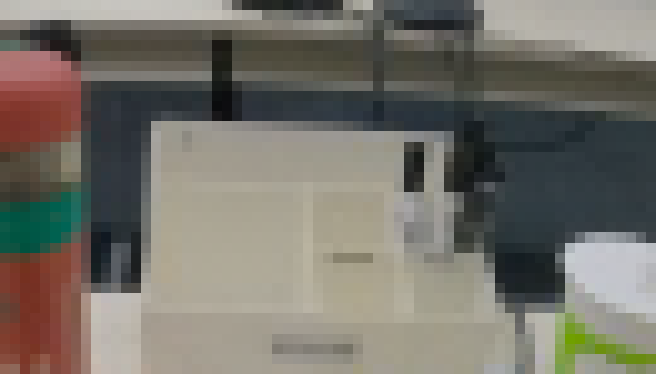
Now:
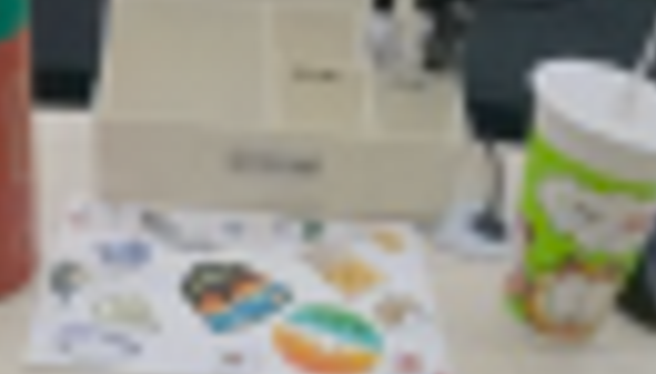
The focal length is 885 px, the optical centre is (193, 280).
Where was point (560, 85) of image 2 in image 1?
[588, 268]
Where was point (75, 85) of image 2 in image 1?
[93, 242]
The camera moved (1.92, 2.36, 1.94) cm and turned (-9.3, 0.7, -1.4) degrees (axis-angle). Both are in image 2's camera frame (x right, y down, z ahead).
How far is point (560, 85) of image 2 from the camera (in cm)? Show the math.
Match in image 1: (588, 268)
Lens distortion: too large to triangulate
Depth ≈ 39.6 cm
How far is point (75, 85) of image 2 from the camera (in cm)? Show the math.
Match in image 1: (93, 242)
Lens distortion: small
With the camera's turn undone = (93, 242) rotated by (9.3, -0.7, 1.4) degrees = (83, 93)
Parallax in x = 83 - 75 = 8 px, too small to triangulate
Depth ≈ 208.6 cm
